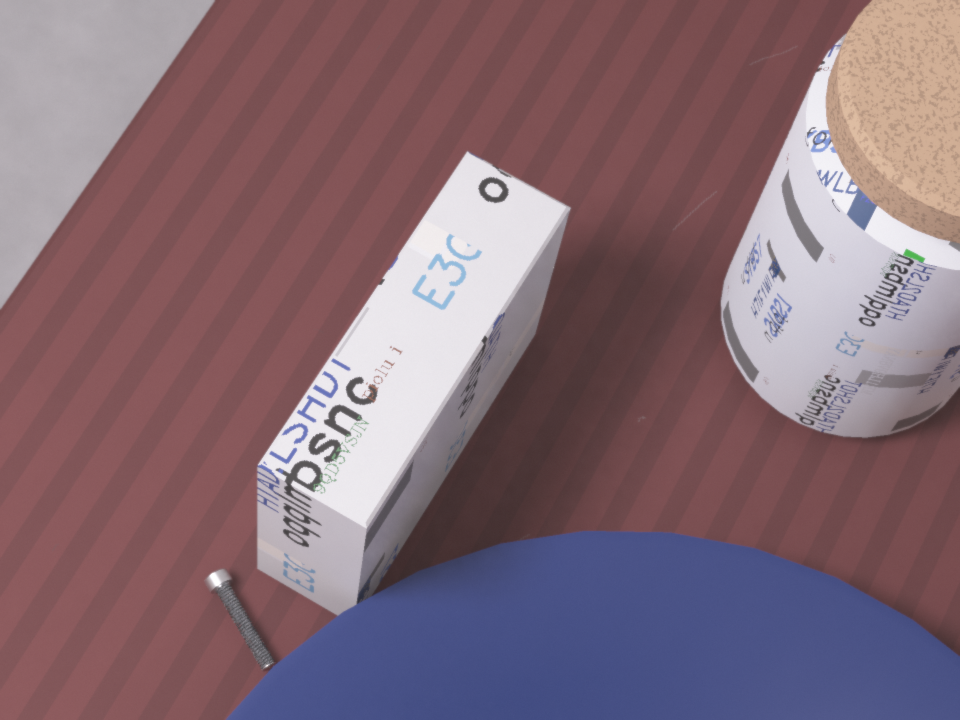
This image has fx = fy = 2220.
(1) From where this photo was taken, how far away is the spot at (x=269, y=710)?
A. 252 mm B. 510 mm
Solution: B. 510 mm
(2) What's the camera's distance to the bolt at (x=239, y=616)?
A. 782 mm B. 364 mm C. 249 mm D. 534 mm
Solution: D. 534 mm
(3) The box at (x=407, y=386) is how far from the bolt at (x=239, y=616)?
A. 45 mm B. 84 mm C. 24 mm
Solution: B. 84 mm
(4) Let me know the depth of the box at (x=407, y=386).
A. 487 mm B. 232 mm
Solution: A. 487 mm
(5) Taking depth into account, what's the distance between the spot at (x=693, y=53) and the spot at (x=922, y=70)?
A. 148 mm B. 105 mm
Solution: A. 148 mm
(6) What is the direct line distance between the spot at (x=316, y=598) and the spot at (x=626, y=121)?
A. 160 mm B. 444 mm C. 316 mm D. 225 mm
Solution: A. 160 mm
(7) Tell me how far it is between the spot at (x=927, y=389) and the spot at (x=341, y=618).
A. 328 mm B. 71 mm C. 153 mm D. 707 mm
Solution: C. 153 mm
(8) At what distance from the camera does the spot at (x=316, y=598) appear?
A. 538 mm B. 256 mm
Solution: A. 538 mm
